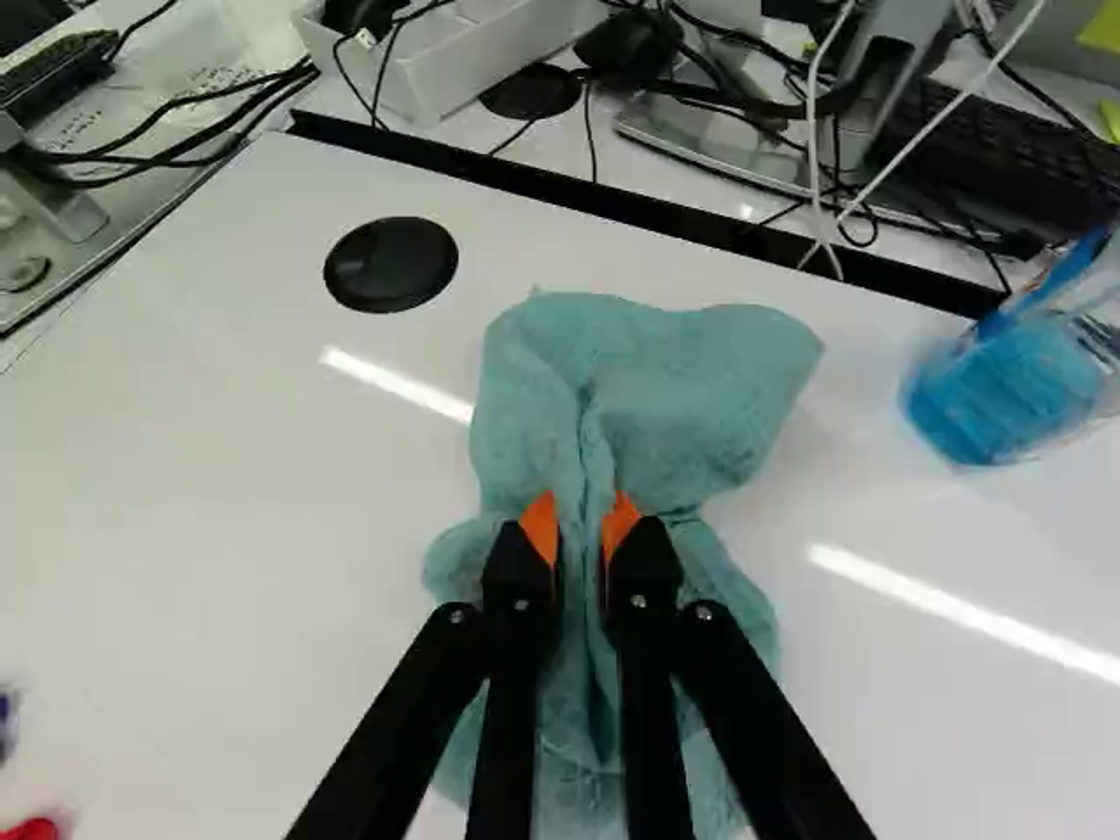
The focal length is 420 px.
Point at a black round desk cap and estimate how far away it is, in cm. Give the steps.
Position in the image: (394, 261)
Edges: (324, 265), (455, 265)
Size in the image = 455 - 324 = 131 px
Actual size ≈ 9.0 cm
Distance from the camera = focal length * actual size / size in the image = 420 * 9.0 / 131 = 28.9 cm
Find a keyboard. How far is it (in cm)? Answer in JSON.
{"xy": [1024, 165], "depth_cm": 27.1}
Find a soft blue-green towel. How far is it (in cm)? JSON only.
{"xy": [623, 359], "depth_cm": 17.9}
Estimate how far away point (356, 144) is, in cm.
35.6
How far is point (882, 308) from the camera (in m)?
0.269
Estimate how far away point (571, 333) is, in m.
0.182
